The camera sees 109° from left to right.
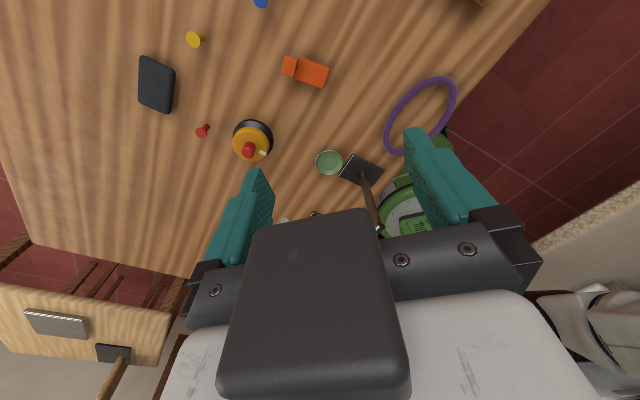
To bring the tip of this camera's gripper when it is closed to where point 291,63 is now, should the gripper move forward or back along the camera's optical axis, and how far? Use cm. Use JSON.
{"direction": "forward", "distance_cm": 24.9}

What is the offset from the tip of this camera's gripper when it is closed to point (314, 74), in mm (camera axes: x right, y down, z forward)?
(-19, -212, 272)

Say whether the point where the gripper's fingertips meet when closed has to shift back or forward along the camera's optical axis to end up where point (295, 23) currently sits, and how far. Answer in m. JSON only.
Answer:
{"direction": "forward", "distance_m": 0.237}

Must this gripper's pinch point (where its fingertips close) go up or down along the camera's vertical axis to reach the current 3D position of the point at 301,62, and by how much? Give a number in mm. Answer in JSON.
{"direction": "up", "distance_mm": 227}

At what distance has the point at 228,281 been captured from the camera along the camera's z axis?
0.08m

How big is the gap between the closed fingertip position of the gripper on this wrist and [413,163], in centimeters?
5.2

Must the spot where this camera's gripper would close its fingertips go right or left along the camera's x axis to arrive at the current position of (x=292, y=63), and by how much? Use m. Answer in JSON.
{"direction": "left", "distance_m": 0.057}

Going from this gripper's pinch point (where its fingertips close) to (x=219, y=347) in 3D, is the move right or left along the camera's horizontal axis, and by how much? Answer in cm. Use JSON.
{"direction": "left", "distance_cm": 3.6}

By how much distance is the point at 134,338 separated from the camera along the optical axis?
4.716ft

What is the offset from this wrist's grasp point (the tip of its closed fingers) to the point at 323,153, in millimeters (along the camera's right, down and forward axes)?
(0, -88, 389)

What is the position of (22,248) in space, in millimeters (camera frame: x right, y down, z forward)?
(-1583, 258, 1216)

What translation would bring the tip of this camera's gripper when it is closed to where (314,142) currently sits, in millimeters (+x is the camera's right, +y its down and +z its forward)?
(-21, -112, 378)

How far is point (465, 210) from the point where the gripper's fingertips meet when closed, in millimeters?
89

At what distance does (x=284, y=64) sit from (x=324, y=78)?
77mm

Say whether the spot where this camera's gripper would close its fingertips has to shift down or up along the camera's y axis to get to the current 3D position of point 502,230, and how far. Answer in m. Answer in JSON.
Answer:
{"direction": "down", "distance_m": 0.033}

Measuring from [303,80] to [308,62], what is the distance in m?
0.03

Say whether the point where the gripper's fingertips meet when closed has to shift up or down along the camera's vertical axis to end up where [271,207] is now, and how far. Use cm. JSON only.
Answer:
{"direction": "down", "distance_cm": 2.8}

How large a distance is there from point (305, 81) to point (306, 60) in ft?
0.11

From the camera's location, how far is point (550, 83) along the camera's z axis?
3.908 ft

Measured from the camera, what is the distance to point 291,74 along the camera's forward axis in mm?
417
